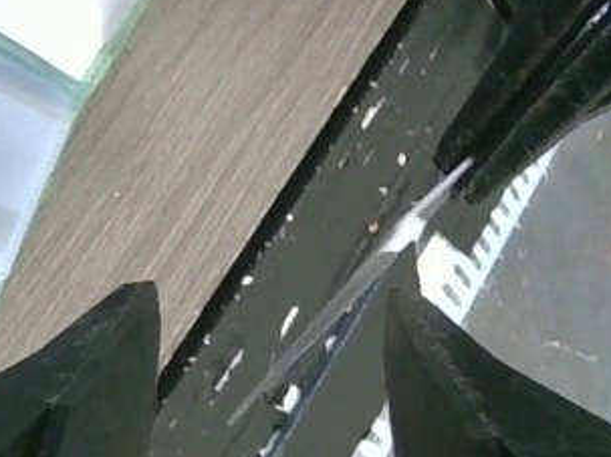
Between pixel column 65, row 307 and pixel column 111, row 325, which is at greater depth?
pixel column 65, row 307
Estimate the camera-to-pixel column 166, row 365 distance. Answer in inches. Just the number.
12.6
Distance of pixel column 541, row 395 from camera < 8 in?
Yes
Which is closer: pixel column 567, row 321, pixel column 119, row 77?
pixel column 119, row 77
